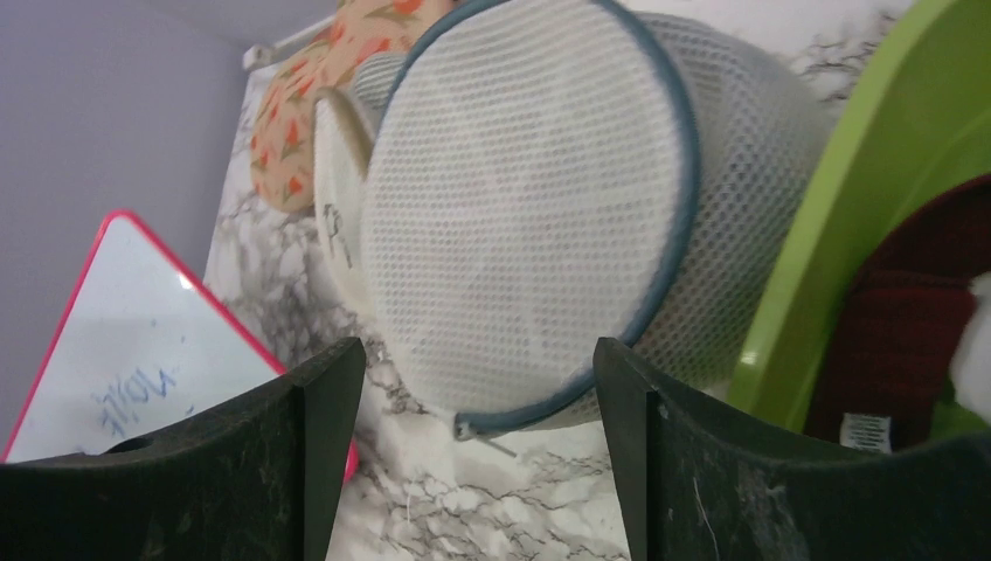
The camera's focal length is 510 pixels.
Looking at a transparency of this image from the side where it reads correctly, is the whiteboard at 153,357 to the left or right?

Left

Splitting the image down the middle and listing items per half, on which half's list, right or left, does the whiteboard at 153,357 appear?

Left

